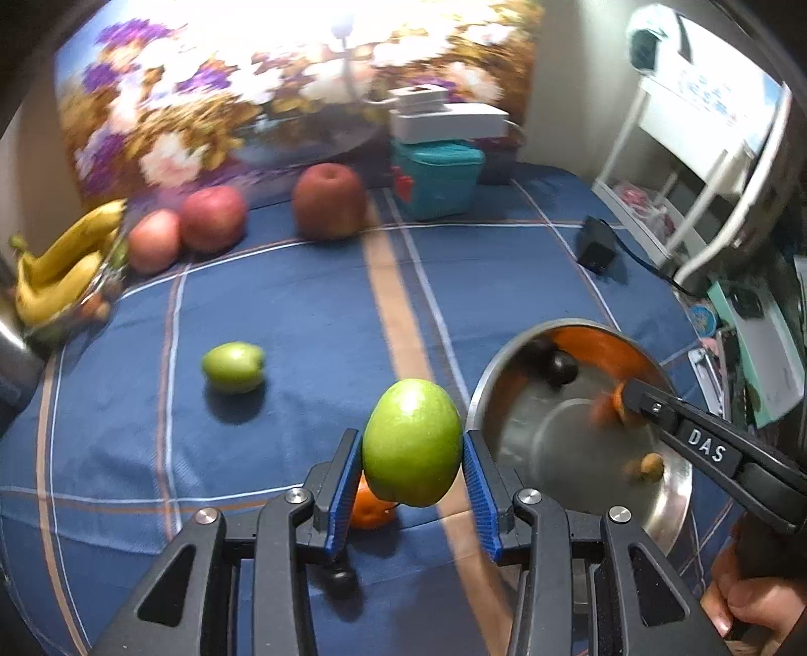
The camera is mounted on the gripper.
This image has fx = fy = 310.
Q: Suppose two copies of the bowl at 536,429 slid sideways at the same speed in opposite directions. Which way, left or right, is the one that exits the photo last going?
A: Left.
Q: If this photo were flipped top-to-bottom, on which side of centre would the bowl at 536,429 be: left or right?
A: Right.
